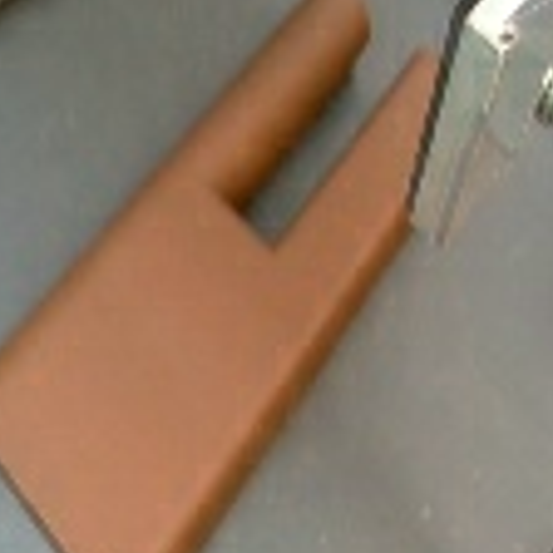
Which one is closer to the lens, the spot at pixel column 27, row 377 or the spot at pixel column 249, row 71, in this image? The spot at pixel column 27, row 377
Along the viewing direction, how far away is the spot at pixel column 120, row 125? 24.5 cm
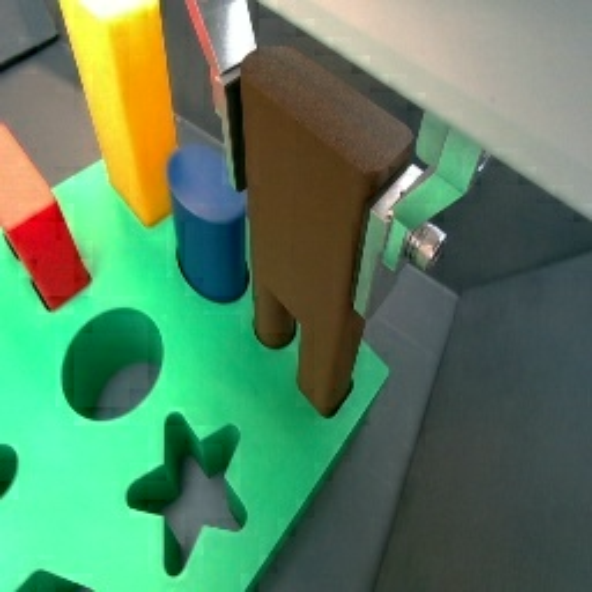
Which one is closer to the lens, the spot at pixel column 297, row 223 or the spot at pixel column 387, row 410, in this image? The spot at pixel column 297, row 223
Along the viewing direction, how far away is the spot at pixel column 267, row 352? 20.7 cm
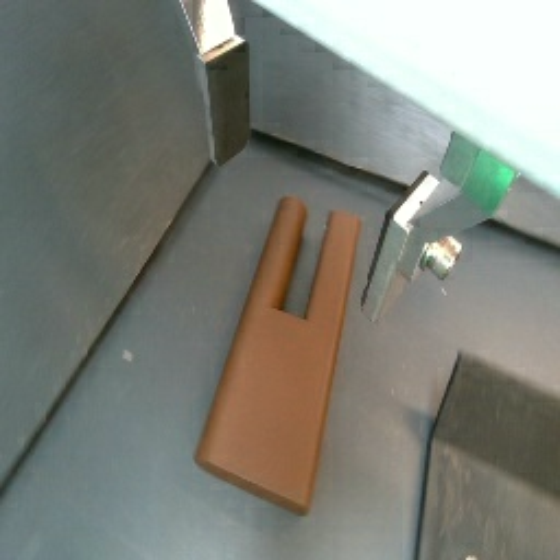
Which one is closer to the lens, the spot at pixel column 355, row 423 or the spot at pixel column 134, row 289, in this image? The spot at pixel column 355, row 423
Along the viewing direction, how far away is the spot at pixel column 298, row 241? 24.6 cm
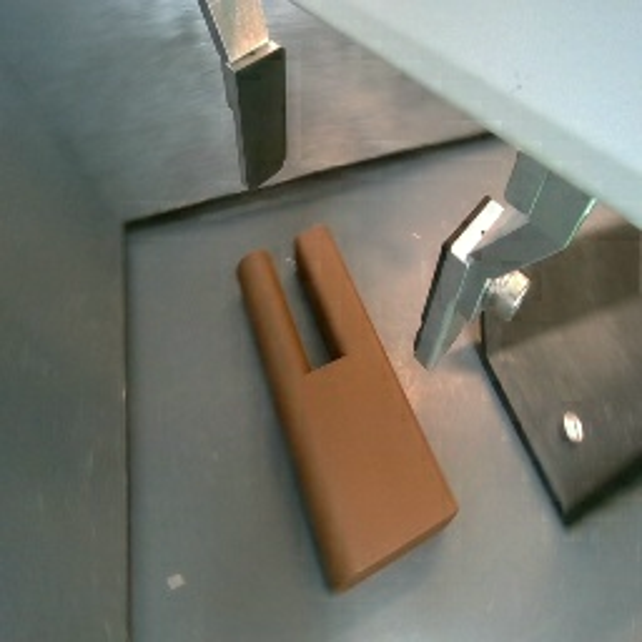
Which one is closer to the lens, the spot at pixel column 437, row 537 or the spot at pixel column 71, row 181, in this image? The spot at pixel column 437, row 537
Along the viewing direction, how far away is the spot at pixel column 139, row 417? 21.9 cm
